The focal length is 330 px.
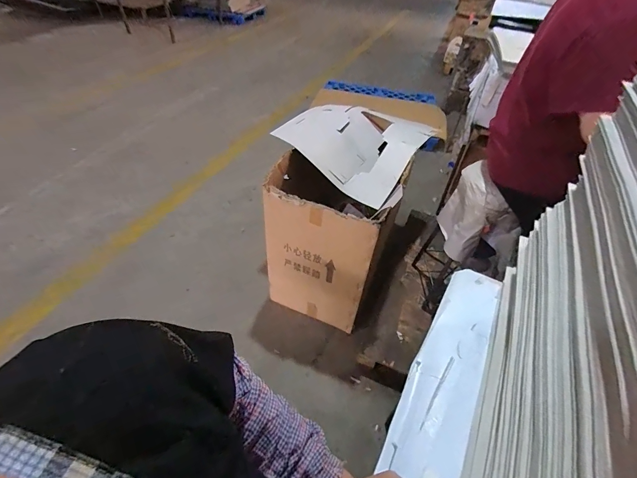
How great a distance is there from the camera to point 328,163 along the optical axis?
164.4 centimetres

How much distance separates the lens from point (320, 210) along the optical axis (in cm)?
122.5

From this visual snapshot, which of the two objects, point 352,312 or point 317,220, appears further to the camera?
point 352,312

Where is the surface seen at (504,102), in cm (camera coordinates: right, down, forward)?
(64.2, -47.0, 112.9)

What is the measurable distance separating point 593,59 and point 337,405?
4.905 ft

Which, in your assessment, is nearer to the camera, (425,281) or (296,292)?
(296,292)

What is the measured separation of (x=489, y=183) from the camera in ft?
3.966

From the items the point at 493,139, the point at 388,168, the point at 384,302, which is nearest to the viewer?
the point at 493,139

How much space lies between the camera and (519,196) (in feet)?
3.861

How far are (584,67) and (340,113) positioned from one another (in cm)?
101.3

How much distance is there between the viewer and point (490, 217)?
48.50 inches

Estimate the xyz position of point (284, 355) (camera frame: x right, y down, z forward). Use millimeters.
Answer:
(-168, 581, 1631)

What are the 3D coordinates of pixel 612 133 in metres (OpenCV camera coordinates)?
(0.365, -0.132, 0.408)

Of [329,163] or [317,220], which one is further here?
[329,163]

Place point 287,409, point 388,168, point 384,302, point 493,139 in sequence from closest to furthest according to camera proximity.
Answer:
point 287,409, point 493,139, point 388,168, point 384,302

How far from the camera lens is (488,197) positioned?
3.968 feet

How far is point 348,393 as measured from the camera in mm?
1495

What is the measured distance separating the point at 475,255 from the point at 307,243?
2.598 ft

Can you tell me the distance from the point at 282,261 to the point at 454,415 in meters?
1.097

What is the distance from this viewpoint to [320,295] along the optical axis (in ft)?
5.138

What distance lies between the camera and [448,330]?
629mm

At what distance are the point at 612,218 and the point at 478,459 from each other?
0.370 meters

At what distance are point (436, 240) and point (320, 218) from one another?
0.986 m
